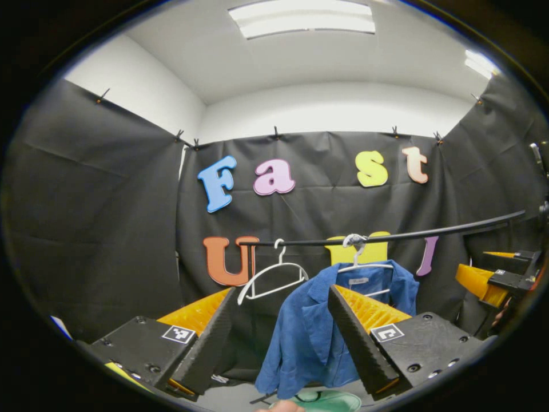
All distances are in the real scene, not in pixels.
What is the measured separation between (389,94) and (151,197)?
2684 millimetres

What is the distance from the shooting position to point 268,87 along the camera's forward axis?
190.4cm

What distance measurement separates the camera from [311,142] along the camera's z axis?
0.950 m

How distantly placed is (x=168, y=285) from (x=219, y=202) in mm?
543

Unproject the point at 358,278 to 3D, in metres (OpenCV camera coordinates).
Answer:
(0.196, 0.193, 0.365)

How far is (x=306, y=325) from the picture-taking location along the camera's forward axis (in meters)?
0.306

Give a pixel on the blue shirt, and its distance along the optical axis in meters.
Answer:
[314,332], 0.293 meters

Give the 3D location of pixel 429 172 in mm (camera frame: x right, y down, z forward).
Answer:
(894, -231, 759)

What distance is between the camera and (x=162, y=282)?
2.192ft

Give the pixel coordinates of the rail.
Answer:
(418, 233)

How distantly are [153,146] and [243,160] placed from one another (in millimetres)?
521

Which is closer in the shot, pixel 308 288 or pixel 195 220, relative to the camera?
pixel 308 288

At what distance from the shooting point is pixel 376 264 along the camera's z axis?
36.6 cm

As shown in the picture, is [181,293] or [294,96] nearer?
[181,293]

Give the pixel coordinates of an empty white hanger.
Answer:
(274, 277)

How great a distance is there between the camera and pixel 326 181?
33.95 inches

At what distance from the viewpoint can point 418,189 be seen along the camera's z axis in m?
0.756

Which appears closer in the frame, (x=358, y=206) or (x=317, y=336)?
(x=317, y=336)

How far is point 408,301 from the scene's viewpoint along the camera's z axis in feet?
0.950

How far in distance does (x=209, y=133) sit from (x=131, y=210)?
1561mm
